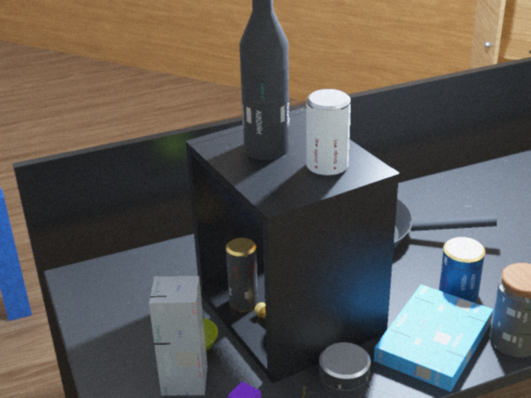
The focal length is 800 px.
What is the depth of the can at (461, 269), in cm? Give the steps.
Real size ≈ 10.8 cm
Edges: (457, 296), (466, 238)
Size in pixels = sqrt((466 - 457)^2 + (296 - 238)^2) = 59 px
Depth = focal length * real size / size in pixels = 800 * 10.8 / 59 = 146.4 cm
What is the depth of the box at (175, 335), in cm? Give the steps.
Real size ≈ 7.8 cm
Edges: (154, 338), (203, 333)
Size in pixels = sqrt((203 - 154)^2 + (338 - 333)^2) = 49 px
Depth = focal length * real size / size in pixels = 800 * 7.8 / 49 = 127.3 cm
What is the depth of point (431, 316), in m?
1.427
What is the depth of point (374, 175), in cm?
126.0
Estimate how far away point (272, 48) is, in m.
1.213
